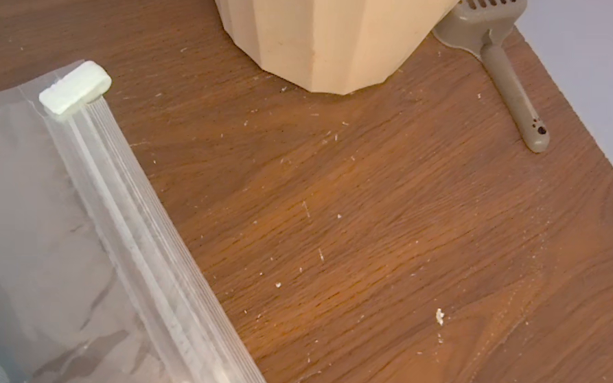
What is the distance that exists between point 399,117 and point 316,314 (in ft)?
0.507

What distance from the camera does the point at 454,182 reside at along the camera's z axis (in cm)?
34.6

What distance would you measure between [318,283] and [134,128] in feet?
0.464

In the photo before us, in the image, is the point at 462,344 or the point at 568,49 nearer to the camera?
the point at 462,344

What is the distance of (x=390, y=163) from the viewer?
33.5 centimetres

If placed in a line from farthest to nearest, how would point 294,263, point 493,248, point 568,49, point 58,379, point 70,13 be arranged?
point 568,49 > point 493,248 > point 70,13 > point 294,263 > point 58,379

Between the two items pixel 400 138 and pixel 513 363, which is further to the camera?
pixel 400 138

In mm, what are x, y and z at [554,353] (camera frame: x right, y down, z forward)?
(170, 105, 312)

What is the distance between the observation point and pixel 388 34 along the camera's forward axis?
11.21 inches

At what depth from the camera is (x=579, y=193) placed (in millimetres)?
380

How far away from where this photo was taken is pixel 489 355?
11.63 inches

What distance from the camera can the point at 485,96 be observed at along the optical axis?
0.391 metres

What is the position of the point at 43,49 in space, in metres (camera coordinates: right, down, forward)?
(-0.156, -0.076, 0.287)

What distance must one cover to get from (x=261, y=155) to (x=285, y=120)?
3.1 cm

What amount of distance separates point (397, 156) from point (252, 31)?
4.83 inches

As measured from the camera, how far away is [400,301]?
29.2 cm

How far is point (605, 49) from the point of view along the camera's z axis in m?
0.419
